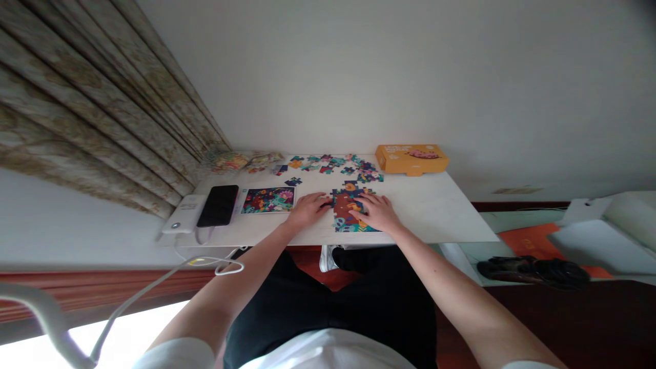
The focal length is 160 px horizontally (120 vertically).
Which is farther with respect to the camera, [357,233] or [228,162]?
[228,162]

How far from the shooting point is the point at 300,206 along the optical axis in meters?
0.444

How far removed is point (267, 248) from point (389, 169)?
19.63 inches

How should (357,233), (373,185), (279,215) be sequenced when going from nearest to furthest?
(357,233), (279,215), (373,185)

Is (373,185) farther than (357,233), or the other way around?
(373,185)

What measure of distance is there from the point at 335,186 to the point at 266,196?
0.762 feet

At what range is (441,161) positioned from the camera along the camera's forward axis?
1.908ft

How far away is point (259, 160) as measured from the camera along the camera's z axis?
60.3 cm

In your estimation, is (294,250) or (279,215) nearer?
(279,215)

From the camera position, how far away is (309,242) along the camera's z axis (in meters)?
0.406

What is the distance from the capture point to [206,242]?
1.307ft

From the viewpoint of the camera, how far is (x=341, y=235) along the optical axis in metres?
0.427

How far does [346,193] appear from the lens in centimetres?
52.6

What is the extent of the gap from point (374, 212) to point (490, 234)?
1.097ft

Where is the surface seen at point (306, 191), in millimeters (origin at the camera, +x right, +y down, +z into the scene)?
(-63, 28, 534)

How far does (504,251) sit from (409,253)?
630mm

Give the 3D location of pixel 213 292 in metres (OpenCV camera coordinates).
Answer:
(-0.188, 0.240, 0.268)

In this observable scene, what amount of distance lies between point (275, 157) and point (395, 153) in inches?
17.67

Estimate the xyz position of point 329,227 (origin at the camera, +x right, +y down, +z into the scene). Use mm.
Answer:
(12, 158, 444)

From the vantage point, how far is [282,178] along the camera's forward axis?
0.573m

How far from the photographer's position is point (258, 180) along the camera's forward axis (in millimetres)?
566

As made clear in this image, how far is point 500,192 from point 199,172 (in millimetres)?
1749

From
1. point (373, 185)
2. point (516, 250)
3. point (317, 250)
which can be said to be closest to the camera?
point (373, 185)
